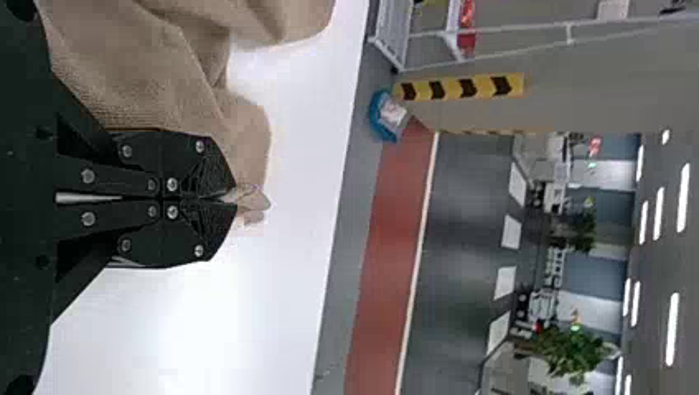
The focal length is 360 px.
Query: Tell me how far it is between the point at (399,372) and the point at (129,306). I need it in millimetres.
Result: About 3037 millimeters.
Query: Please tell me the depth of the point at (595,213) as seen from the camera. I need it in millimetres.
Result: About 11450 millimeters.
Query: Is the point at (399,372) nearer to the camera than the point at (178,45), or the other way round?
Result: The point at (178,45).
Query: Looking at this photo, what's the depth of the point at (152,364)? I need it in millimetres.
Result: About 350 millimeters.
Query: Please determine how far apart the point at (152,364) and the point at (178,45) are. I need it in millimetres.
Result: About 306 millimeters.
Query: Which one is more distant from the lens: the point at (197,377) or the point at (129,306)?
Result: The point at (197,377).
